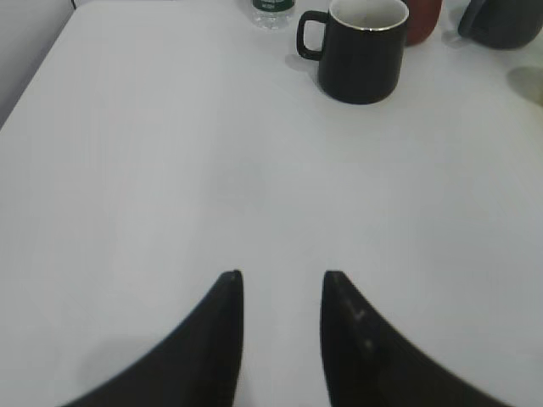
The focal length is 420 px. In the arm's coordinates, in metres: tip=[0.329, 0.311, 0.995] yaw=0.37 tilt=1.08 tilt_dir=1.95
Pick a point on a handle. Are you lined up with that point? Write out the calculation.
Handle: at (310, 16)
Where the gripper would land if lowered straight down: below the image
Offset right in the image ~ 0.033 m
Offset up in the image ~ 0.386 m
Image right, in the arm's axes = (cos(yaw), sin(yaw)) = (cos(0.37), sin(0.37)) = (0.932, 0.362)
Image up, in the arm's axes = (-sin(yaw), cos(yaw)) = (-0.362, 0.932)
Move = offset right * image right + offset up * image up = 0.033 * (0.932, 0.362) + 0.386 * (-0.362, 0.932) = (-0.109, 0.372) m
New position = tip + move = (0.329, 0.311) + (-0.109, 0.372) = (0.220, 0.683) m
Distance to move = sqrt((-0.109)**2 + 0.372**2) = 0.388 m
Lined up (within 0.02 m)? 0.388 >= 0.02, so no
